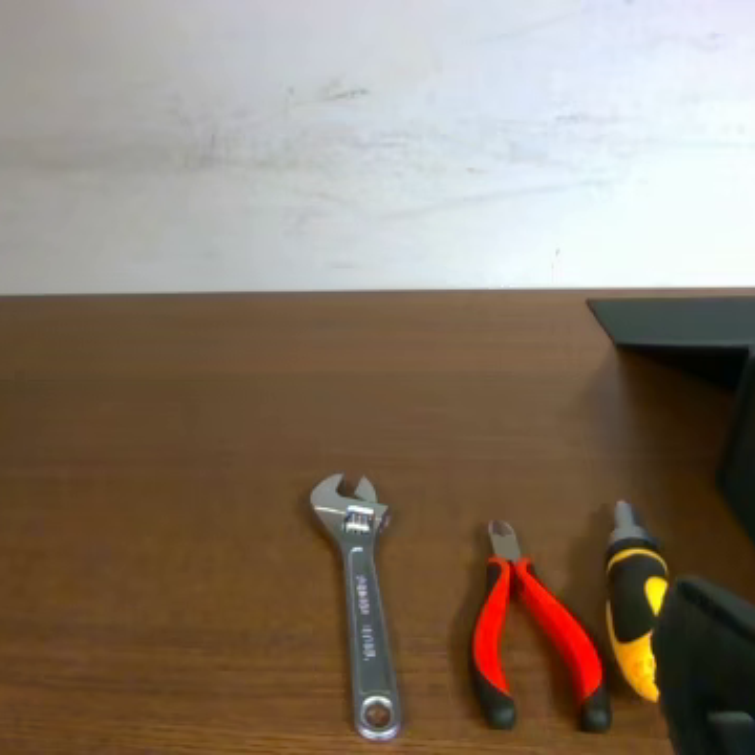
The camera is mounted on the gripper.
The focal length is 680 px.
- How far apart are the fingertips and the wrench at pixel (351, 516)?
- About 10.1 inches
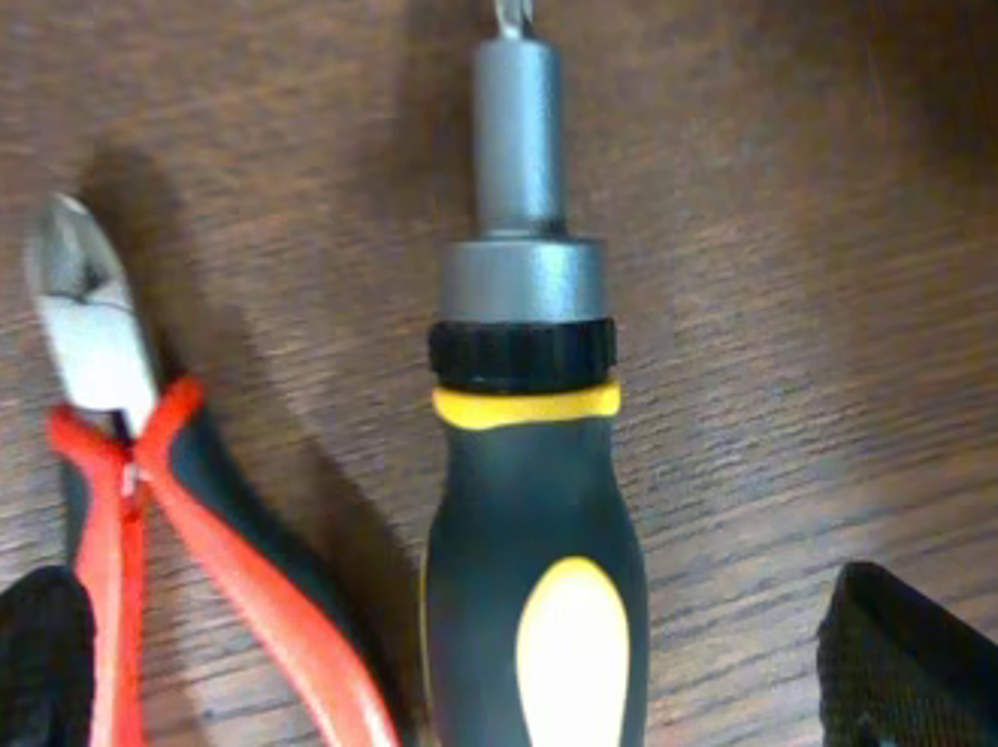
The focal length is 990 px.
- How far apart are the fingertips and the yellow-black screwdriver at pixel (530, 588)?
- About 1.0 inches
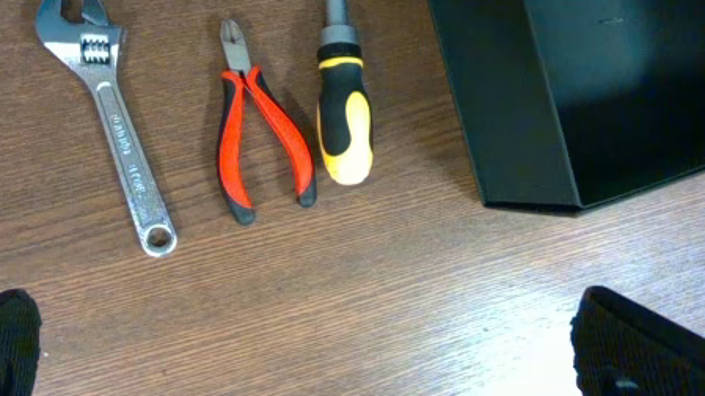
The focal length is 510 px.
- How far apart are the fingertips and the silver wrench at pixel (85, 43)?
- About 8.6 inches
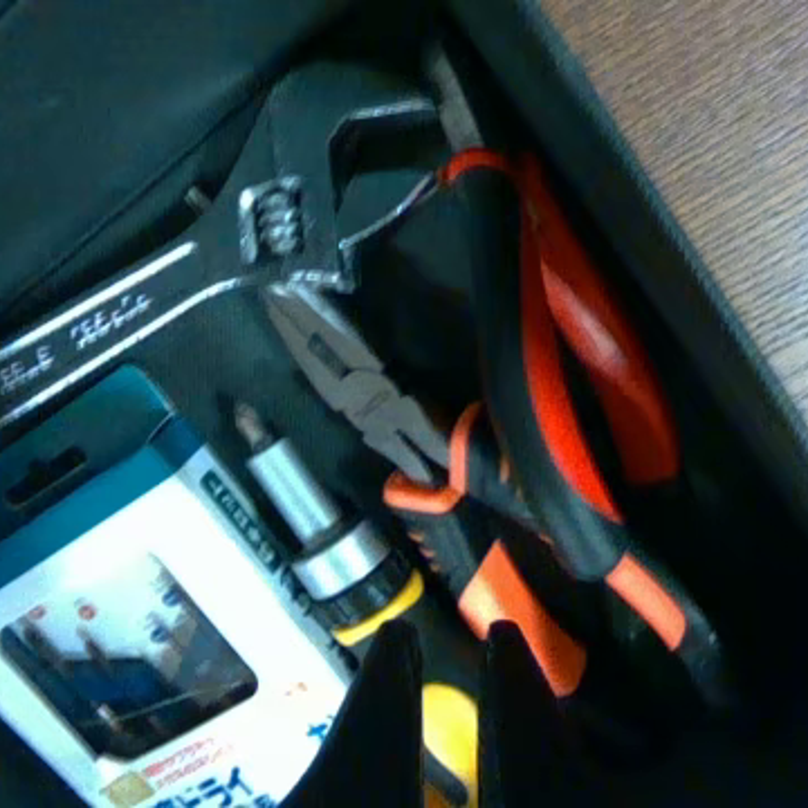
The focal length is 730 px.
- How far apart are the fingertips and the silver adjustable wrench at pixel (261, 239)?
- About 4.0 inches
